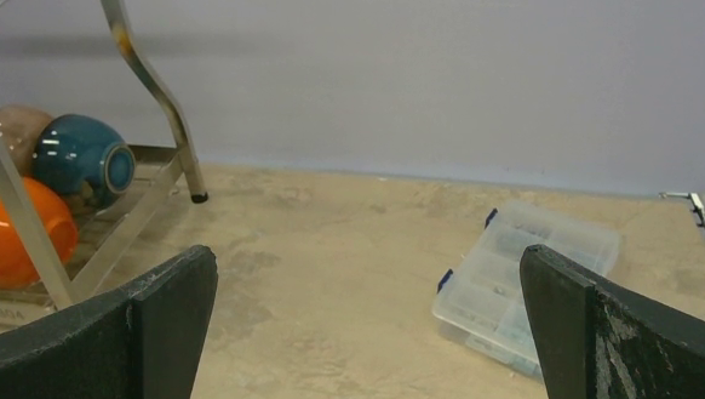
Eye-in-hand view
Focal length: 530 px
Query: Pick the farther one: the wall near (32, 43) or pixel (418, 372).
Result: The wall near (32, 43)
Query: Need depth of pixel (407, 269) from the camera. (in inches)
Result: About 23.9 inches
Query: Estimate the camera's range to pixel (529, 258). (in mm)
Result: About 144 millimeters
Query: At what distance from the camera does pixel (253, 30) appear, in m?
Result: About 0.710 meters
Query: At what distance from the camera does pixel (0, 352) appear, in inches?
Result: About 3.0 inches
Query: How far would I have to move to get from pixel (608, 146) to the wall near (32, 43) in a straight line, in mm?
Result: About 843 millimeters
